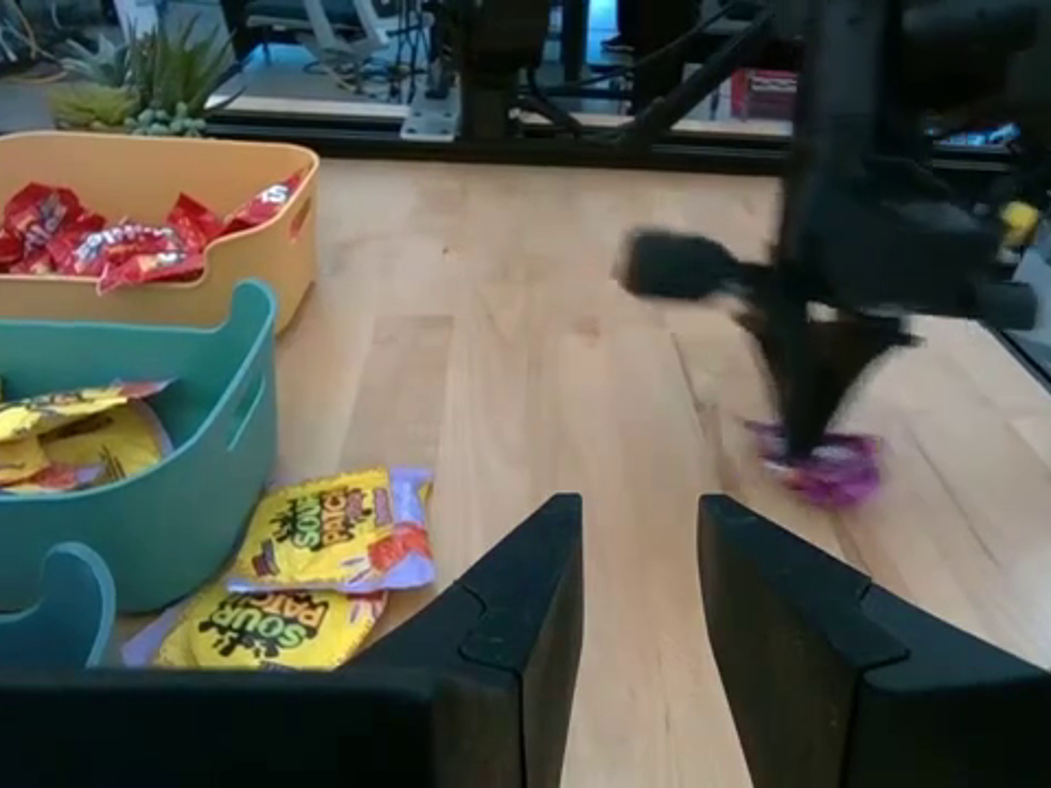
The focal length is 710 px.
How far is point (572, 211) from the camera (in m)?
0.611
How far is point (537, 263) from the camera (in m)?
0.531
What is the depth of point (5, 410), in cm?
28.2
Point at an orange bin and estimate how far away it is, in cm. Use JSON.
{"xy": [128, 174], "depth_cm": 46.1}
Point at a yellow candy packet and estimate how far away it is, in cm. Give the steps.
Position in the image: (336, 532)
Edges: (248, 530), (423, 530)
Span in the image = 423 - 248 = 175 px
True span ≈ 7.2 cm
Depth = focal length · true span / span in the image = 710 · 7.2 / 175 = 29.2 cm
